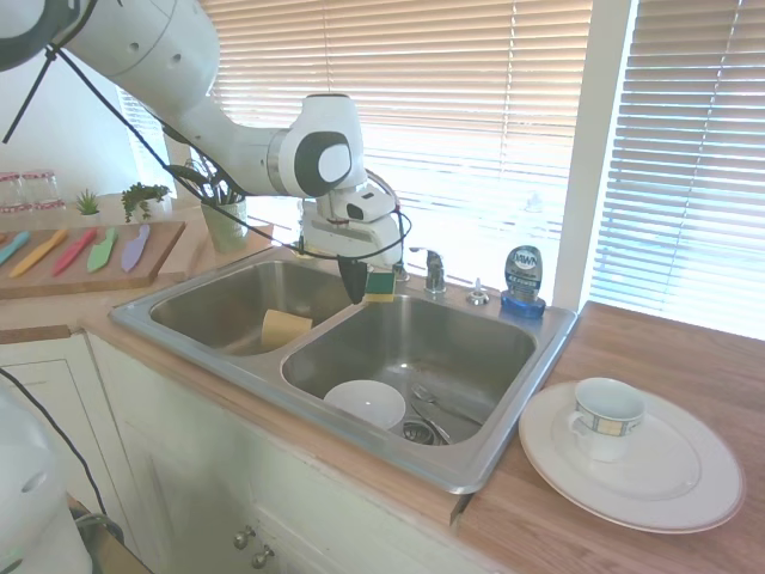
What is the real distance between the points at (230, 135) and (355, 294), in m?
0.328
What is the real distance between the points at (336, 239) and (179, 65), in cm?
39.3
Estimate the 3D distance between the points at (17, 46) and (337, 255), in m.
0.552
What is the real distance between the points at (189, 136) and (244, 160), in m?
0.078
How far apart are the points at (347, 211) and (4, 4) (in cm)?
47.0
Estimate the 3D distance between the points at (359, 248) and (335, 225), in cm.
5.2
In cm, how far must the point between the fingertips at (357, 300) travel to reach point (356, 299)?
1.8
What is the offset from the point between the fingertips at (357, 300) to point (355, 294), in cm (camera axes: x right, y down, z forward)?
-0.3, -1.1, -2.2
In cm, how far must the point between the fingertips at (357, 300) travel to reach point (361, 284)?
4.1
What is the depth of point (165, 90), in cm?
43.4
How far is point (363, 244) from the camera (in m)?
0.737
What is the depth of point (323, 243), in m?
0.808
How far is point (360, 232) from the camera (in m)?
0.734
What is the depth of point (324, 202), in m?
0.718
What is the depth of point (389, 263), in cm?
72.3
